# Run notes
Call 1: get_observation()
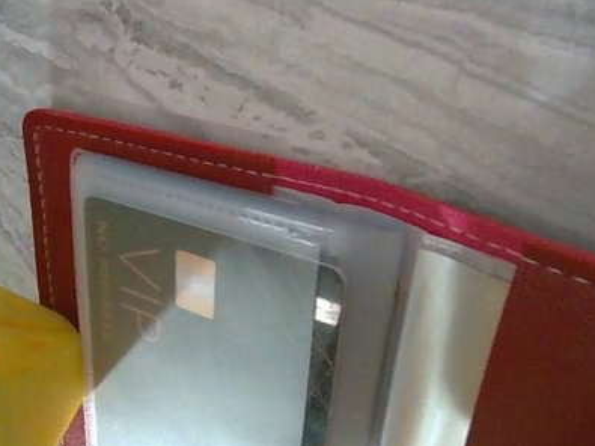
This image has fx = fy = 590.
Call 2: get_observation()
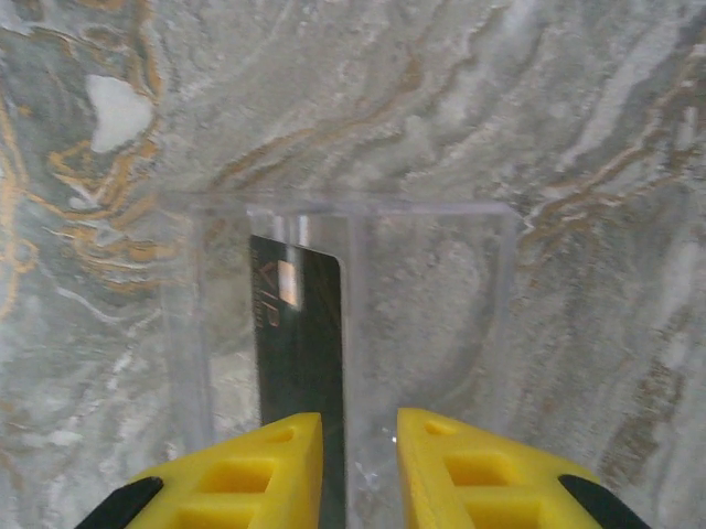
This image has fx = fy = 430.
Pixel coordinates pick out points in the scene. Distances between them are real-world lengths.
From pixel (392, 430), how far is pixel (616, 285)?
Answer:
4.2 in
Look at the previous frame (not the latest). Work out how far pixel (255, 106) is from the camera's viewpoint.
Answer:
3.9 in
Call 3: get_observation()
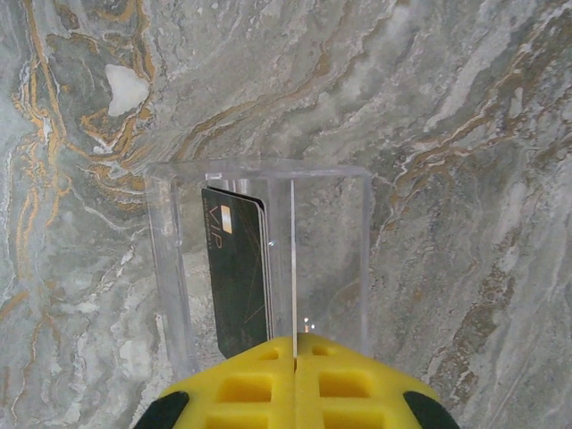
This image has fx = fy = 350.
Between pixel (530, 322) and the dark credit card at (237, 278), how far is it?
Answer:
8.1 in
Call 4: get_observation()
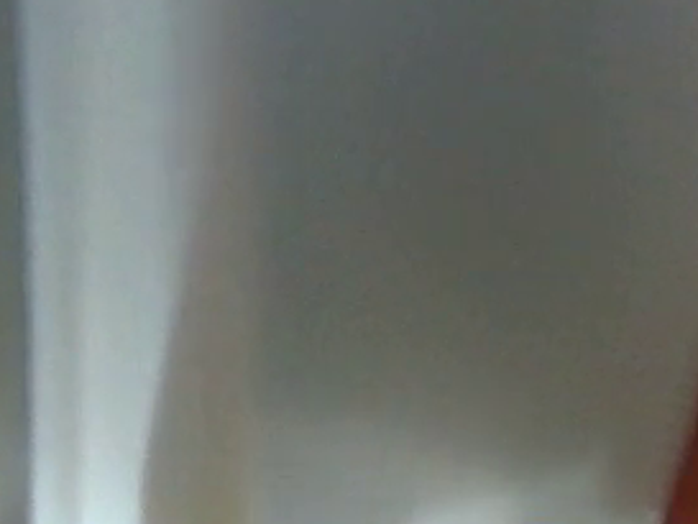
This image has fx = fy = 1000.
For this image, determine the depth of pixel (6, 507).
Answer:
4.3 in
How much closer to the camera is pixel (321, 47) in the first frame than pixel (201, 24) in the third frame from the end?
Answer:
1.3 in
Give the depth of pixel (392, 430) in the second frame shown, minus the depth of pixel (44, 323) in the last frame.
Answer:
2.6 in
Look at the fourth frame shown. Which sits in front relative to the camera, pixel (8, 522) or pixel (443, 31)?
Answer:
Pixel (443, 31)
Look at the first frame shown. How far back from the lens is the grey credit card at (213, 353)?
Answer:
4.0 in
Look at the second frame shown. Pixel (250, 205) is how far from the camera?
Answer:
5.4 in
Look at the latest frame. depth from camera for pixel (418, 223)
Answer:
3.8 in
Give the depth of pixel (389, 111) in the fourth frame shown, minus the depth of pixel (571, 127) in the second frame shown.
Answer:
-2.5 in
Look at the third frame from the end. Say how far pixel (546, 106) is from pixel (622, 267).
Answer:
2.9 in
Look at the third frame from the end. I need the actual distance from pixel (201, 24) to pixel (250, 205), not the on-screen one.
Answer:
2.1 in
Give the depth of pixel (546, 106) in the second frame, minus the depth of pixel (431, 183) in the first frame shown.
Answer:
2.5 in
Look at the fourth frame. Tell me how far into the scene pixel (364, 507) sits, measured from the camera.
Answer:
4.4 in
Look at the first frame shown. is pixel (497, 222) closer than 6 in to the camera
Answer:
Yes
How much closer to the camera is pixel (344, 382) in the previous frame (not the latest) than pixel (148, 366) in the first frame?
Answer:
1.6 in
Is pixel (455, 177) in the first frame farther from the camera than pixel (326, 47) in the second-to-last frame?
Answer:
No
